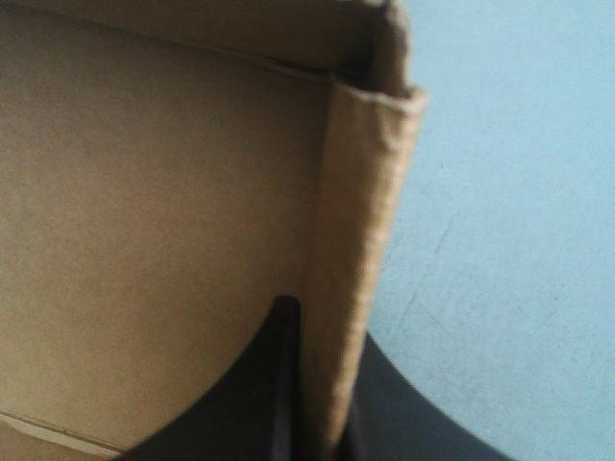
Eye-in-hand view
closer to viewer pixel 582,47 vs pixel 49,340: Pixel 49,340
